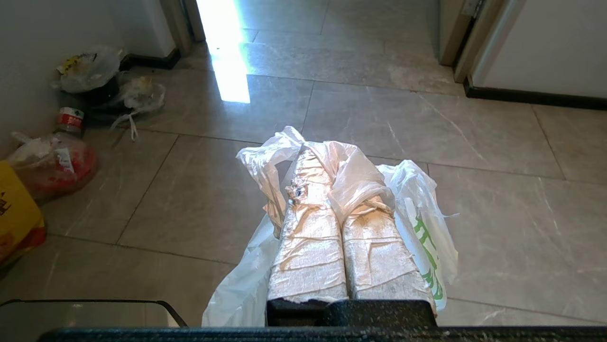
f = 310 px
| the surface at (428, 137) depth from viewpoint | 41 in |
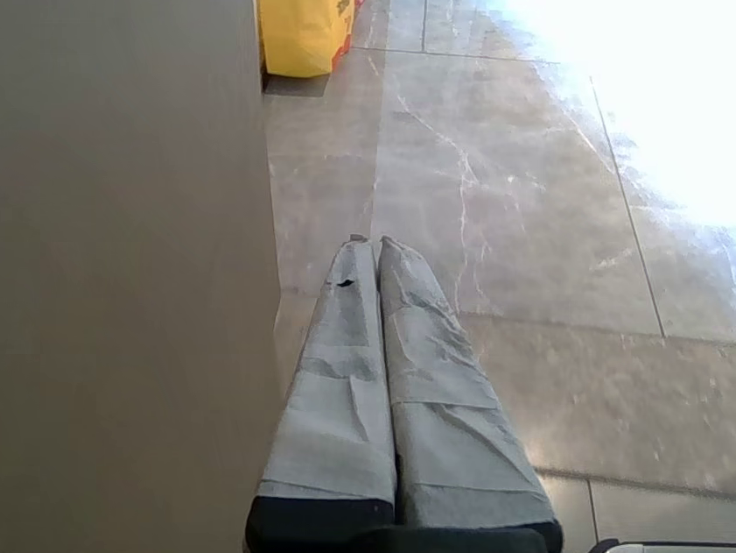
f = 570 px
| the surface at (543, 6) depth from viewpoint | 67 in |
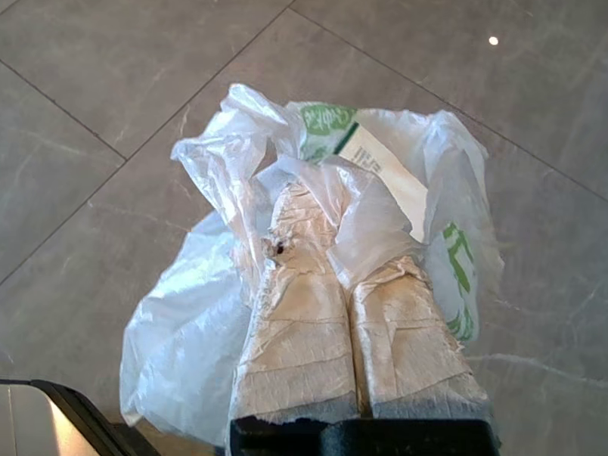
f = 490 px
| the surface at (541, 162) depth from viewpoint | 32 in |
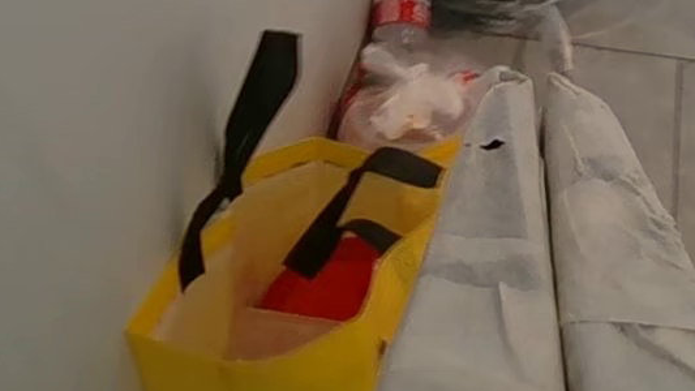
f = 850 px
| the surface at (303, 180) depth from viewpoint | 27 in |
